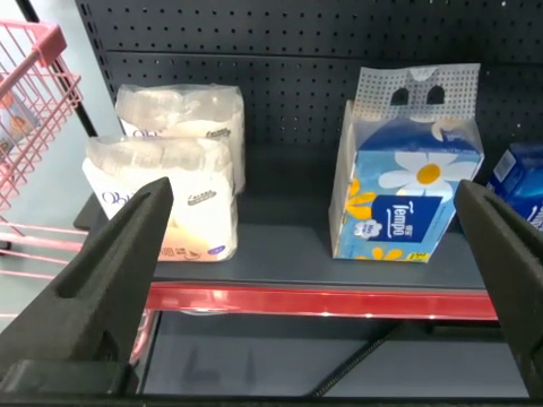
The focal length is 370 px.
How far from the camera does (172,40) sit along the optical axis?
54.7cm

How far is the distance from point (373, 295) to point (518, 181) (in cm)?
22.9

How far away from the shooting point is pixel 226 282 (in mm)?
495

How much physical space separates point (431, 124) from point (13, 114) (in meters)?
0.514

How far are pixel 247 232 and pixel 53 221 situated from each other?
81.4cm

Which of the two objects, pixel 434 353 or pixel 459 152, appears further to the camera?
pixel 434 353

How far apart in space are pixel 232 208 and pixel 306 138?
0.251 m

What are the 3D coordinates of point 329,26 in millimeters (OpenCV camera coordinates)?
(83, -251, 519)

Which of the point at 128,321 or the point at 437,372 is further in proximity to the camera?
the point at 437,372

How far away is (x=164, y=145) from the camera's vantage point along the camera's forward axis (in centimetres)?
44.4

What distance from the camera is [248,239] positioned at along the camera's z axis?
1.760 ft

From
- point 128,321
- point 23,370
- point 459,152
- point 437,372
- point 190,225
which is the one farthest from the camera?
point 437,372

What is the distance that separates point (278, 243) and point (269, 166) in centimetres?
15.2

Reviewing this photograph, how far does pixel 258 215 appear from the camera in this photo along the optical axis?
563 millimetres

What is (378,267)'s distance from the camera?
0.504 m

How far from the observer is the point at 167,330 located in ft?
2.786

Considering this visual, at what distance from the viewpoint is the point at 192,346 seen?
32.58 inches

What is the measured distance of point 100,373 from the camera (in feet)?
0.205

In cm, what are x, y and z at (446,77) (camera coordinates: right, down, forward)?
(17.9, -12.9, 37.1)

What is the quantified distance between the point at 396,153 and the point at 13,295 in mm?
995

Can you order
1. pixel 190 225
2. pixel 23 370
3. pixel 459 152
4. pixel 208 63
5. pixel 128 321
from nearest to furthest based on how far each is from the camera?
pixel 23 370 < pixel 128 321 < pixel 459 152 < pixel 190 225 < pixel 208 63

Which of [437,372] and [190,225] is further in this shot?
[437,372]

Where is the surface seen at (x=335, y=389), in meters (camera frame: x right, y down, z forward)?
(0.136, 0.394, 0.776)
